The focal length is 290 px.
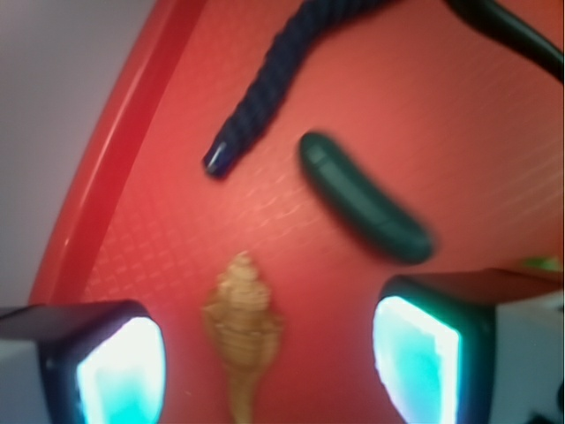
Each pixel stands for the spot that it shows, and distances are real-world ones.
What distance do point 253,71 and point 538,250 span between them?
16.8 centimetres

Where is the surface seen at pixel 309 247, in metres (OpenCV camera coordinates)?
(0.020, 0.015, 0.139)

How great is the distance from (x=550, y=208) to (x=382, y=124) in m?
0.094

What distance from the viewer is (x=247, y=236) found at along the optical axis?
14.1 cm

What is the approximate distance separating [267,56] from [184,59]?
0.047 meters

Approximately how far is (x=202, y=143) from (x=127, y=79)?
0.049m

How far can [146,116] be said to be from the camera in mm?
149

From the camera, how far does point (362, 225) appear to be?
115 mm

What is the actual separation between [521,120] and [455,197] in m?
0.056

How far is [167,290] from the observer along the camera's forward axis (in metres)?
0.142

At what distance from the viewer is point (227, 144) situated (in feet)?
0.453

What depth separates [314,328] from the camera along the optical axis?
135mm

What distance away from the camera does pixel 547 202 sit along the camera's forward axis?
0.131 meters

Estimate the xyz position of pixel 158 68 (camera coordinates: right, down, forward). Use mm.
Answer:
(-57, -77, 148)

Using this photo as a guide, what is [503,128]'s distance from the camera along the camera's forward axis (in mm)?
137

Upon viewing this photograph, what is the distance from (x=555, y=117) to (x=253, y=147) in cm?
15.9

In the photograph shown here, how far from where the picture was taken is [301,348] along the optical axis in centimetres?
13.4

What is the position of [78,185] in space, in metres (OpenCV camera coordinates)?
(-0.093, -0.015, 0.138)
